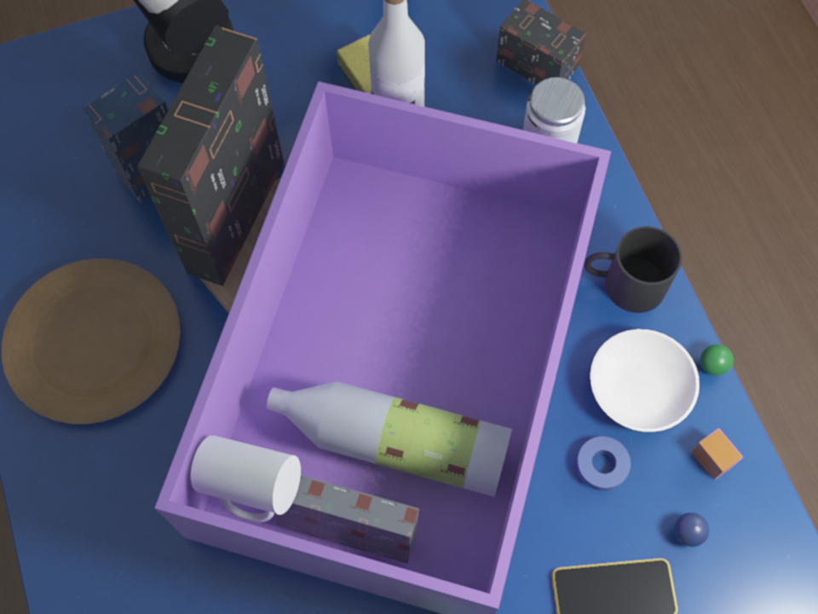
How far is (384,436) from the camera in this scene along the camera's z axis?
1.322m

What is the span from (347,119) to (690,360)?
0.568m

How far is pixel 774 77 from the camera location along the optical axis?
252.2 cm

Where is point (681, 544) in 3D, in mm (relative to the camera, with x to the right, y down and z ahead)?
(346, 302, 1354)

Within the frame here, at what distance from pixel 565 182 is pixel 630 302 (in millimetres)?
186

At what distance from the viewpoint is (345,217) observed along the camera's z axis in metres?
1.538

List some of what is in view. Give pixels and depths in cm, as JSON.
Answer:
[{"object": "bowl", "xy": [644, 380], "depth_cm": 143.7}, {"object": "box", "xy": [215, 155], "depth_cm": 130.6}]

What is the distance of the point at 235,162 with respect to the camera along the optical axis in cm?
138.2

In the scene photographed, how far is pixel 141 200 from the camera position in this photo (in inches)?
61.16

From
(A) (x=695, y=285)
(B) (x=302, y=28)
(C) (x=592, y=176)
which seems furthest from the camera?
(A) (x=695, y=285)

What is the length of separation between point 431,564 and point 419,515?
0.064 meters

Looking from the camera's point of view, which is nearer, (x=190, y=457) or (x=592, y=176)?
(x=190, y=457)

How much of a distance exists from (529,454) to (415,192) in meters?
0.487

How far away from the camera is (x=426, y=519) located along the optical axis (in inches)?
53.72

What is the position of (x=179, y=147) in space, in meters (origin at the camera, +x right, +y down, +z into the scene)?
(-0.269, -0.186, 1.247)

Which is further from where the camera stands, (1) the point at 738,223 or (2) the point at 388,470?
(1) the point at 738,223

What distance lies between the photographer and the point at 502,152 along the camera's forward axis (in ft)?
4.717

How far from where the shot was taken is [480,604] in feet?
3.828
